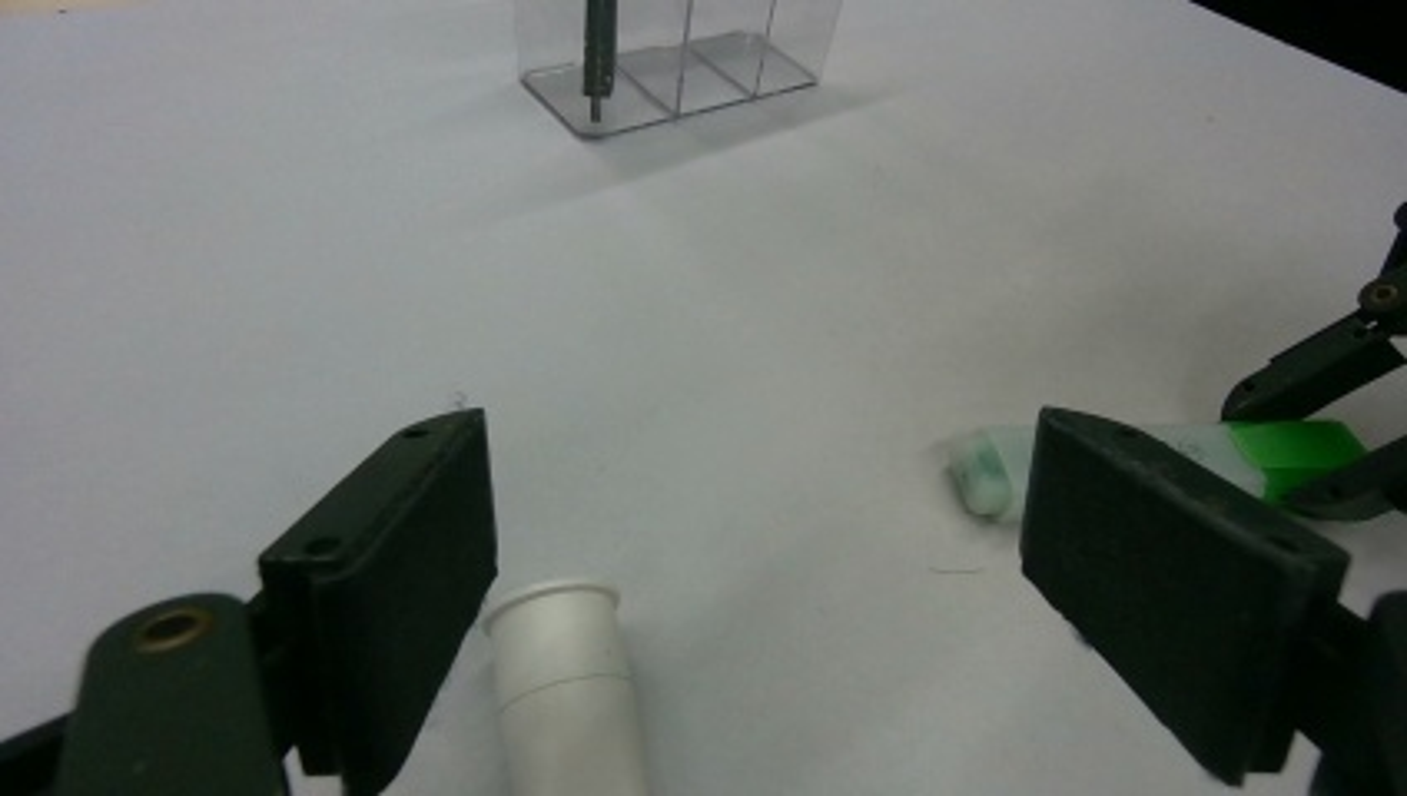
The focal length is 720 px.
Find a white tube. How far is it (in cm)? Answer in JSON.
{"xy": [569, 718], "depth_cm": 12.0}
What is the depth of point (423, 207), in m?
0.238
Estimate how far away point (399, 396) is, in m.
0.185
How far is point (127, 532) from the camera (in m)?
0.152
